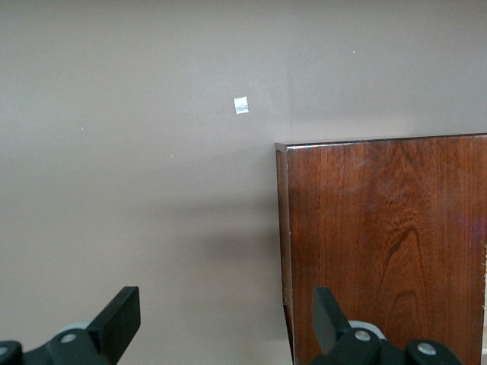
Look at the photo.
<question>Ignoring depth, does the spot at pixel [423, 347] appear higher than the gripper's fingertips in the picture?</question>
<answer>No</answer>
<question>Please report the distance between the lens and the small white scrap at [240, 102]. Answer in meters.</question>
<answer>About 0.55 m</answer>
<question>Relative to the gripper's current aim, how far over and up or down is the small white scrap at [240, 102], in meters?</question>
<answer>Right by 0.00 m and up by 0.18 m</answer>
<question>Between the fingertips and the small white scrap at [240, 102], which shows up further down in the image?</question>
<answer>The fingertips</answer>
